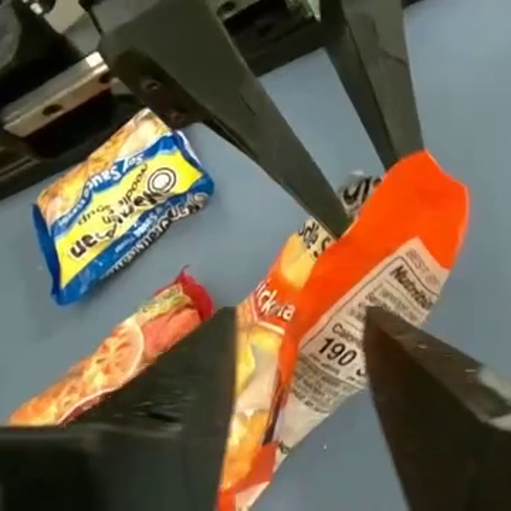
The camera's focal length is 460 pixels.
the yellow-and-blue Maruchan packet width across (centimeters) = 12.5
